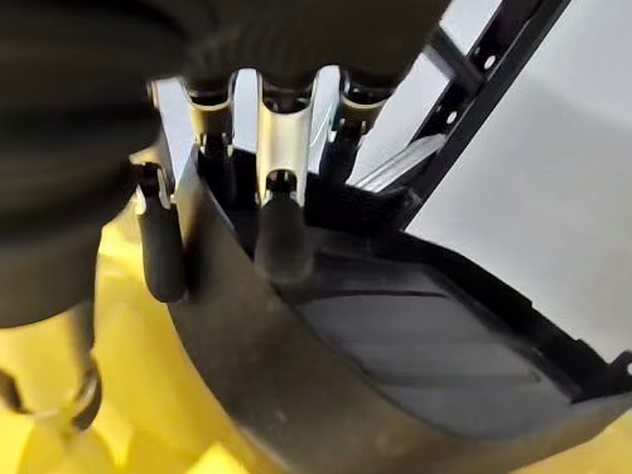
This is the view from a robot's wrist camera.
What distance is the spot at pixel (181, 250) from the camera at in centimetres? Round it.
Answer:
12 cm.
Now determine: the spot at pixel (91, 159) or the spot at pixel (297, 372), which is farther from the camera?
Answer:
The spot at pixel (297, 372).
How far off is the spot at pixel (250, 281) from whoever took this picture in centimetres? Round it.
Answer:
11 cm.
i need the depth for the spot at pixel (394, 382)
Give it in centimetres. Round it.
Answer:
15 cm.
Estimate depth: the spot at pixel (175, 43). Give it in centimetres. Round it.
Answer:
6 cm.
need distance the spot at pixel (181, 250) to the spot at pixel (91, 159)
Give it in centimetres. Round it.
Answer:
7 cm.
